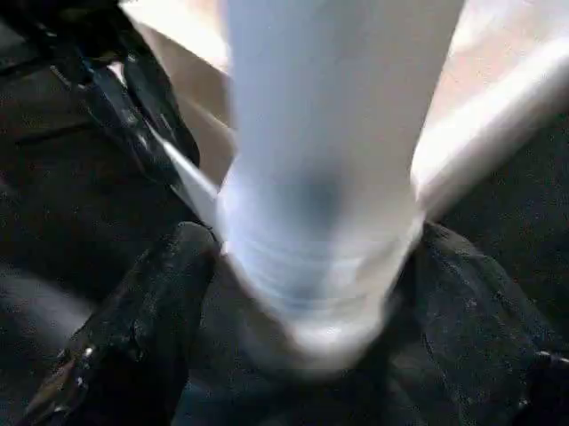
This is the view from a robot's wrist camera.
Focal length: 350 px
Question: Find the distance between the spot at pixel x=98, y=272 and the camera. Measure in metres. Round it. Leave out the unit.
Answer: 0.16

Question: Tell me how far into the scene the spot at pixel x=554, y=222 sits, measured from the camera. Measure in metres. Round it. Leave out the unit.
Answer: 0.17

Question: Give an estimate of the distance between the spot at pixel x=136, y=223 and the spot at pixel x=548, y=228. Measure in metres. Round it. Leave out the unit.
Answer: 0.20

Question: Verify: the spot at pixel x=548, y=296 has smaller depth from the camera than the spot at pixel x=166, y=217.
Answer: yes

